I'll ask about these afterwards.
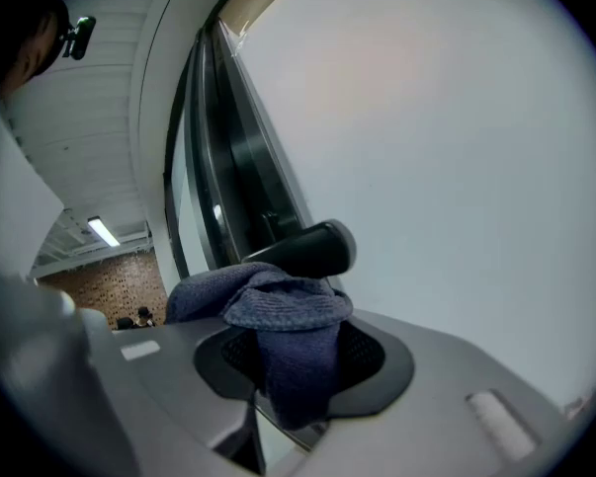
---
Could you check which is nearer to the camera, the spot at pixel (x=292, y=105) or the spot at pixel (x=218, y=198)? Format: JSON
{"result": "spot at pixel (x=292, y=105)"}
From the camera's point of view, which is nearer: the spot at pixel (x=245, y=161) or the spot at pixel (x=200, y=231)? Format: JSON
{"result": "spot at pixel (x=245, y=161)"}
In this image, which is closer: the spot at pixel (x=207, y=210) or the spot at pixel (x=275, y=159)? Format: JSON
{"result": "spot at pixel (x=275, y=159)"}
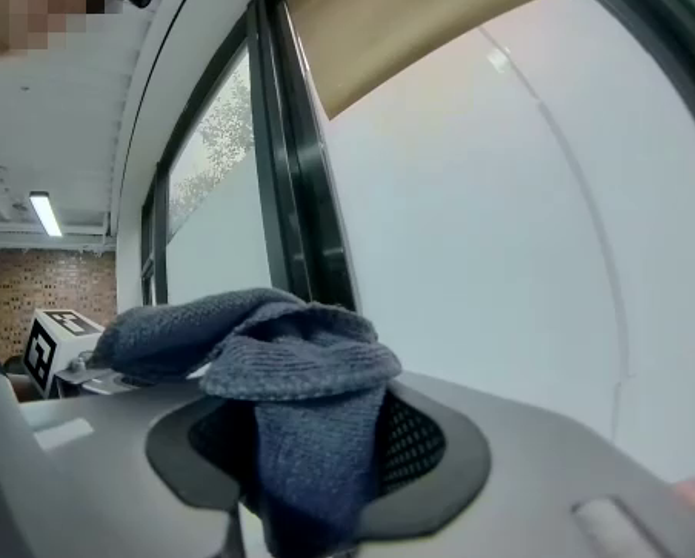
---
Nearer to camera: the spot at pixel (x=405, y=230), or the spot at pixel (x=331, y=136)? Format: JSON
{"result": "spot at pixel (x=405, y=230)"}
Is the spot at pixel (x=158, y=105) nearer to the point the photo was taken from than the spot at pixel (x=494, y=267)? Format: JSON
{"result": false}
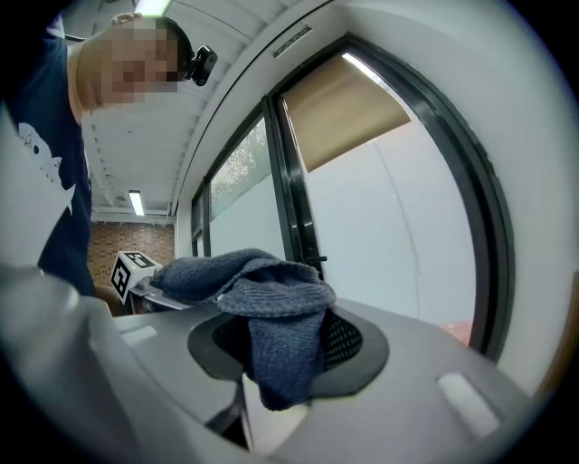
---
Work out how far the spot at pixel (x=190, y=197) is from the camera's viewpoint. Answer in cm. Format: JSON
{"result_cm": 247}
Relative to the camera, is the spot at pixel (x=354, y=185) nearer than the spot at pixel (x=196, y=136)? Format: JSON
{"result": true}
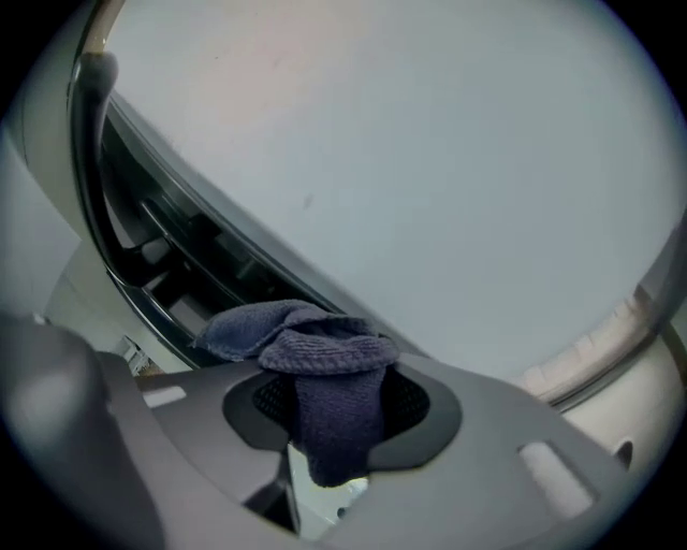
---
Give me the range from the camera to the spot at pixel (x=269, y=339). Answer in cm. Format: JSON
{"result_cm": 7}
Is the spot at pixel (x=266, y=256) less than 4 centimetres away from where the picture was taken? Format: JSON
{"result": false}
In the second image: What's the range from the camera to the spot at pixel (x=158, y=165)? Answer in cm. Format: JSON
{"result_cm": 153}
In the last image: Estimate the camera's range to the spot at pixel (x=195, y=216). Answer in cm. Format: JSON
{"result_cm": 8}
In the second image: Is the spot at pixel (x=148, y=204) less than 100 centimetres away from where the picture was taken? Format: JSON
{"result": false}
